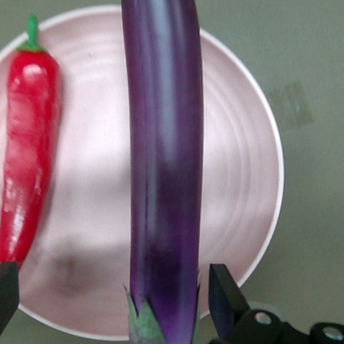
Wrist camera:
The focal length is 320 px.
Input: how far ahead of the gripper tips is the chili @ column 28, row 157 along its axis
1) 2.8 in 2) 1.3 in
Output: 2) 1.3 in
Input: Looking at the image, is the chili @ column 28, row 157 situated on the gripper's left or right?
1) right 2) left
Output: 2) left
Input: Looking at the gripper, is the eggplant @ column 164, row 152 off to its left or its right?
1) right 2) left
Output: 1) right
